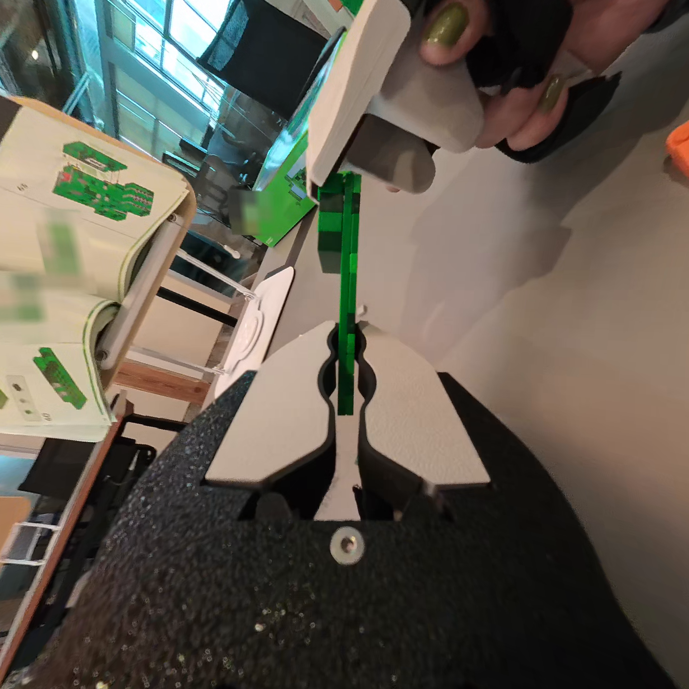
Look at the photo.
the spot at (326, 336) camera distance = 0.11 metres
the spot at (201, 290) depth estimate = 3.57 metres
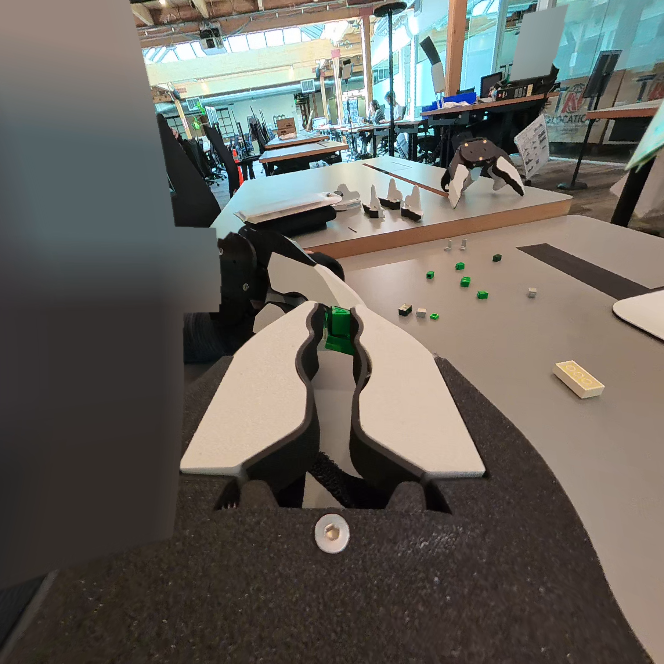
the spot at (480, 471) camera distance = 0.06 metres
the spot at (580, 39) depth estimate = 3.70 metres
